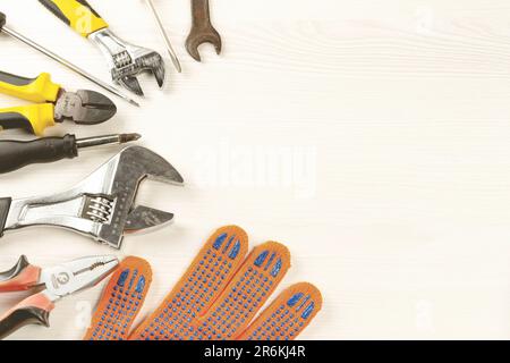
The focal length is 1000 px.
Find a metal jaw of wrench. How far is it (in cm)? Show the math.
Pixel: (128, 60)
Edge pixels: (91, 34), (162, 84)
Span in the image = √((162 - 91)² + (84 - 34)²) = 87 px
Real span ≈ 6.2 cm
Distance from the camera = focal length · real span / span in the image = 1000 · 6.2 / 87 = 71.3 cm
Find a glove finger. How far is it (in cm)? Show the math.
Pixel: (197, 287)
Edge pixels: (152, 339), (243, 230)
Span in the image = √((243 - 152)² + (339 - 230)²) = 142 px
Real span ≈ 10.1 cm
Distance from the camera = focal length · real span / span in the image = 1000 · 10.1 / 142 = 71.1 cm
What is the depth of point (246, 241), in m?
0.714
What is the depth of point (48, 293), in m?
0.684
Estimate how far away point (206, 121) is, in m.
0.721
